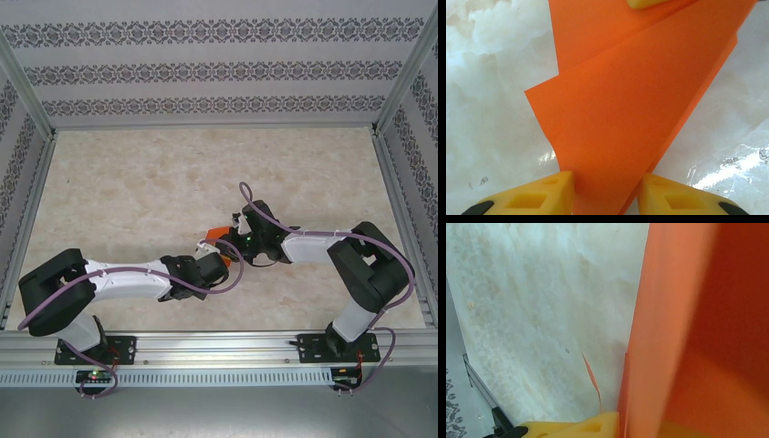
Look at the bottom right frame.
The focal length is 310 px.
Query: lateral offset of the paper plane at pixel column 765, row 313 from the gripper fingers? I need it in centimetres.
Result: Right: 3.8 cm.
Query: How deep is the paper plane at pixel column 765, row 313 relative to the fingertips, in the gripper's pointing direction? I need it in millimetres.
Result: 7 mm.
